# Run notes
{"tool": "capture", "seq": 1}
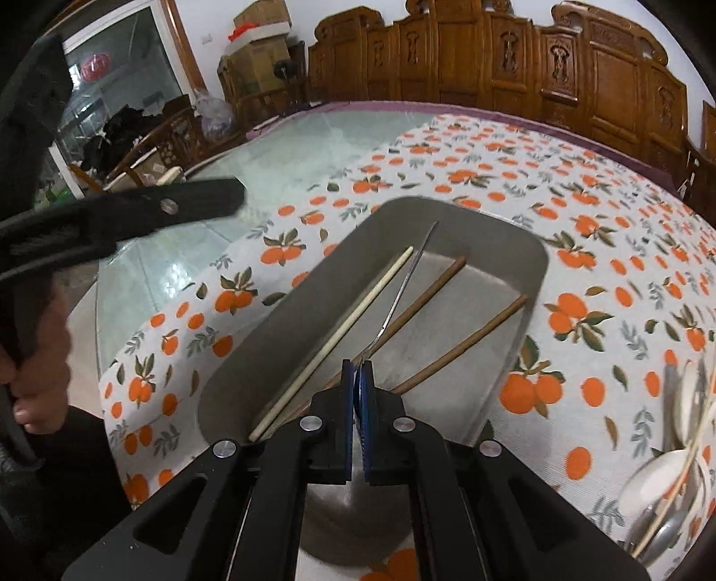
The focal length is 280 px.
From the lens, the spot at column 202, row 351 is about 8.4 inches away.
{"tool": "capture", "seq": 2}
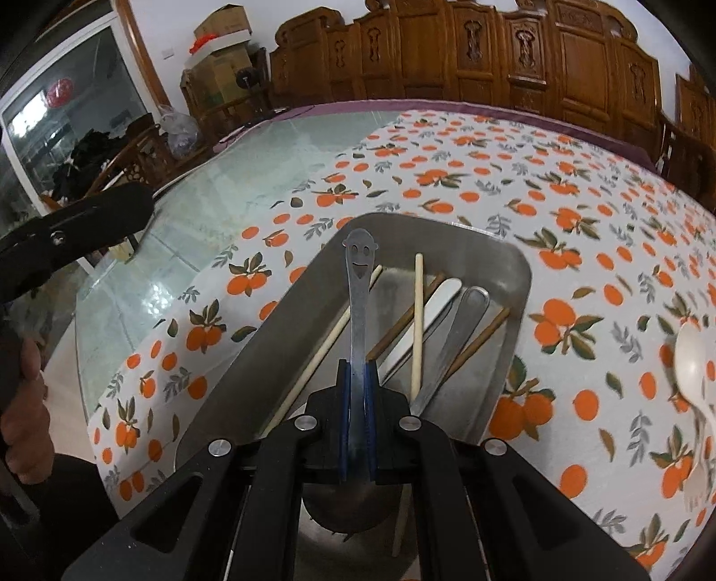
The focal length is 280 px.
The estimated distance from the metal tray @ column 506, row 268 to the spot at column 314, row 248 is 6.8 inches.
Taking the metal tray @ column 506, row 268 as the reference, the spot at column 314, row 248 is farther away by 4.3 inches.
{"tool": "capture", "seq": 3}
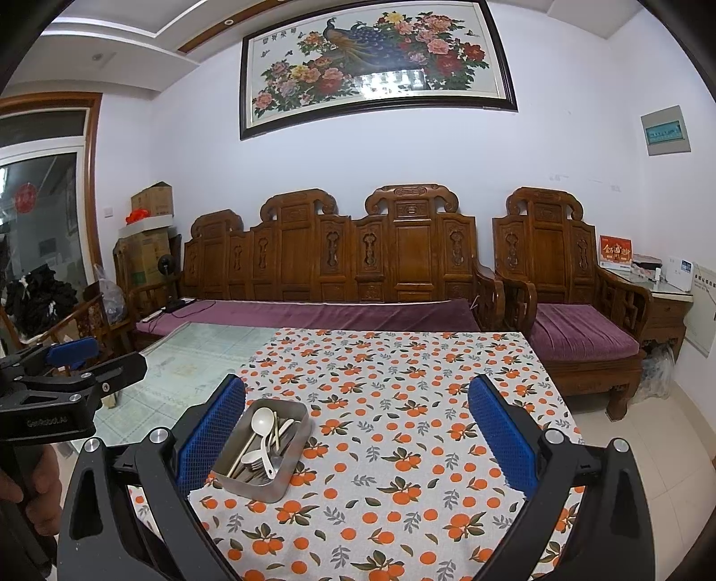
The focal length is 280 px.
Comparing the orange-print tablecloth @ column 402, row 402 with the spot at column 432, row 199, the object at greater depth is the spot at column 432, row 199.
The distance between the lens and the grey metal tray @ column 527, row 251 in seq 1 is 6.1 inches.
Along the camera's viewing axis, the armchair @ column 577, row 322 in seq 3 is 38.7 inches out.
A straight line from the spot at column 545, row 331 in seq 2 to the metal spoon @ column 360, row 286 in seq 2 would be 5.2 inches long.
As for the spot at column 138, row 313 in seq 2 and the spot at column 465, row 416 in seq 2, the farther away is the spot at column 138, row 313 in seq 2.
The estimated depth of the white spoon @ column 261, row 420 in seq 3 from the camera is 19.1 inches.
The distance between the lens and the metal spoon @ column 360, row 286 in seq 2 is 5.4 inches.
